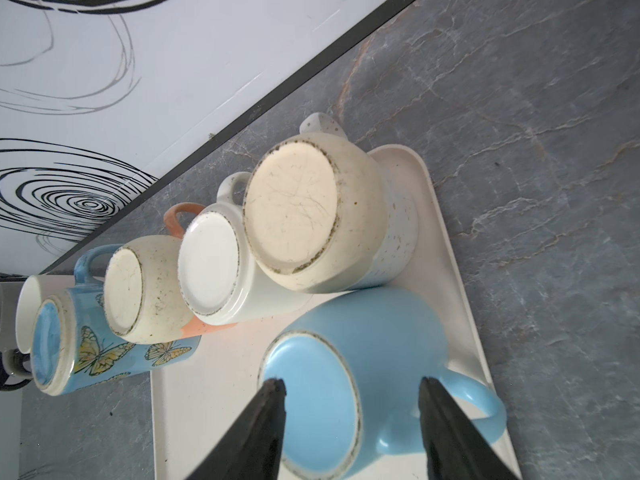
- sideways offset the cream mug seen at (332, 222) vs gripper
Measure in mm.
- Left 7 mm.
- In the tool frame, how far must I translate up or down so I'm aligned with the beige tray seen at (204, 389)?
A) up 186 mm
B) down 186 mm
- B) down 186 mm
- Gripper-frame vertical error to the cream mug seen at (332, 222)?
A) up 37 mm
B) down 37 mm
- A) up 37 mm
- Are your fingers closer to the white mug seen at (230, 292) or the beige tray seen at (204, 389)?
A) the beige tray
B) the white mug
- B) the white mug
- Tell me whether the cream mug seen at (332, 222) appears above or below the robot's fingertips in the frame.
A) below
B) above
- B) above
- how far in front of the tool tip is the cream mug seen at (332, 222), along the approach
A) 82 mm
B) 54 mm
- B) 54 mm
